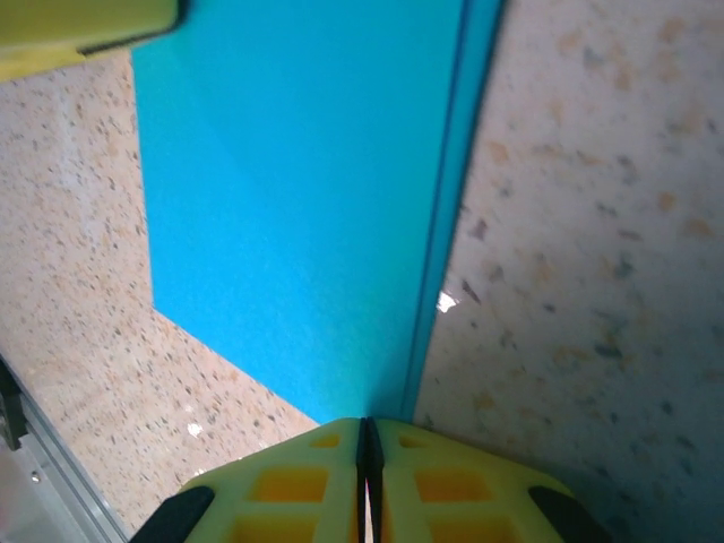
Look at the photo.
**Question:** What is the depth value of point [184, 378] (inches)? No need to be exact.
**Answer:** 6

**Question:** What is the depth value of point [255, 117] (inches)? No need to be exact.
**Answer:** 3

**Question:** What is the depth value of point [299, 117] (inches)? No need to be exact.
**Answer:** 3

